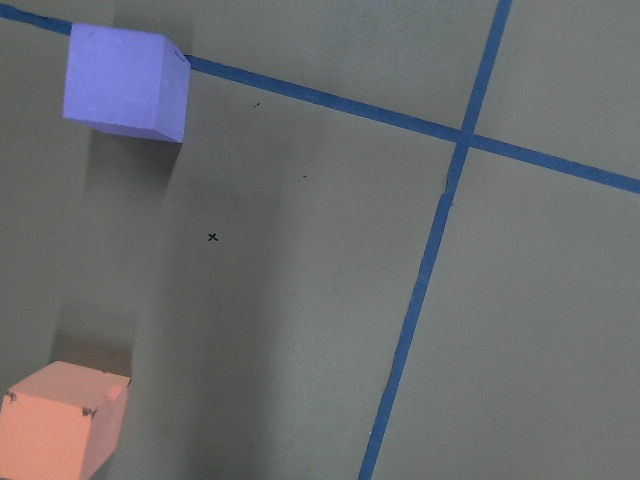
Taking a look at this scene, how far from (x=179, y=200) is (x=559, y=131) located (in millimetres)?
296

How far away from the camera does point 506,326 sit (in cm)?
36.2

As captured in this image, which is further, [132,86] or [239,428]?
[239,428]

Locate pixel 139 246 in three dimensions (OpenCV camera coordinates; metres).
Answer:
(-0.140, 0.006, 0.357)

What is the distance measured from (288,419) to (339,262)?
131 mm

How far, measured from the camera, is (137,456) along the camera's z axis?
366mm

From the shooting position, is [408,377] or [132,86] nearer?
[132,86]

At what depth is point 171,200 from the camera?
1.165 feet

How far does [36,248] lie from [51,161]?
0.07 metres

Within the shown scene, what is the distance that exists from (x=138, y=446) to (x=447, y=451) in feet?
0.81

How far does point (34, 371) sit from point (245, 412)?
0.17 m

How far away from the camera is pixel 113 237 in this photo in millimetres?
356

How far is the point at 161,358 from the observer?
362mm

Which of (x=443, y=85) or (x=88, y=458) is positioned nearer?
(x=88, y=458)

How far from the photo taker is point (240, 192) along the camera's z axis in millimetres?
355

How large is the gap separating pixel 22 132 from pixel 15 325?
0.15 metres

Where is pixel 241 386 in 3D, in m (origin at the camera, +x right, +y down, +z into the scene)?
(-0.063, 0.116, 0.364)

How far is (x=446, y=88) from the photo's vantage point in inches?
13.85

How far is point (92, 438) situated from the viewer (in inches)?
12.26

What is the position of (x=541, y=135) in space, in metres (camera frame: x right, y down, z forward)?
(0.169, -0.079, 0.354)

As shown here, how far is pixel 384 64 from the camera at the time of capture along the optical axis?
351 mm
